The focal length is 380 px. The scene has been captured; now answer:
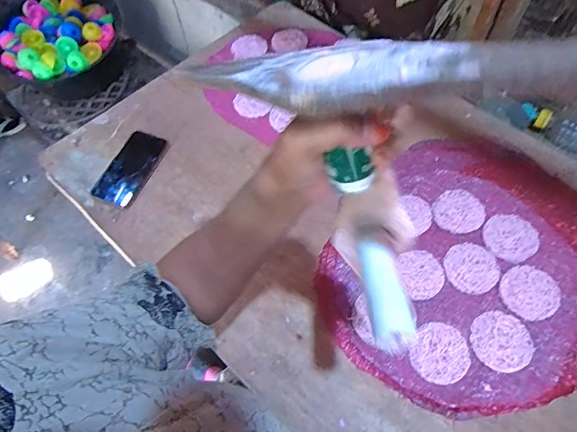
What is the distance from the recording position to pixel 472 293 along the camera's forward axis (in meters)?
0.55

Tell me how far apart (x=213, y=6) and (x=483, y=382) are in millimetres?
1256

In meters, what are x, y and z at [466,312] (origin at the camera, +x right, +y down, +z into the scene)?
(0.250, 0.136, 0.539)

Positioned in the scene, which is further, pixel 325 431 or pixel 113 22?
pixel 113 22

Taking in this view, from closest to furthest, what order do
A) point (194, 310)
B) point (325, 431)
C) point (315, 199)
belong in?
1. point (315, 199)
2. point (194, 310)
3. point (325, 431)

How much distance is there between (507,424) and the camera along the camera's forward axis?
475 mm

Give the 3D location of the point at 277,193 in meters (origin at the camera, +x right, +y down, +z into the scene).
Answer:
(-0.008, -0.016, 0.281)

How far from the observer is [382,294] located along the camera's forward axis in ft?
0.95

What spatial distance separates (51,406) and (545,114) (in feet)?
3.02

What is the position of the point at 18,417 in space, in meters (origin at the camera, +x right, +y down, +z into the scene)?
(-0.132, 0.099, 0.187)

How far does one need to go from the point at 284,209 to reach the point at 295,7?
2.642ft

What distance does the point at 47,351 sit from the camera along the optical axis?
0.22 m

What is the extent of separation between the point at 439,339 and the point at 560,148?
536mm

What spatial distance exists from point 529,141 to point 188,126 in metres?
0.64

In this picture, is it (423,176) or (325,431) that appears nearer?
(325,431)

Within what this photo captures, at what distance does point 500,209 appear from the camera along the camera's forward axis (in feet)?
2.00

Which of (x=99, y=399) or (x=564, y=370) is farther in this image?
(x=564, y=370)

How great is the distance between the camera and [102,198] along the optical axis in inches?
25.85

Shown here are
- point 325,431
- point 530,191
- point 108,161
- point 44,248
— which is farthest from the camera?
point 44,248

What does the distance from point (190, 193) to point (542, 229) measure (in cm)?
57.3

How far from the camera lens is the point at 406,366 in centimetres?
50.4

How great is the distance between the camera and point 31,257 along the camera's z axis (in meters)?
1.73

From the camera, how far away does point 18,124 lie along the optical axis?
2.05m
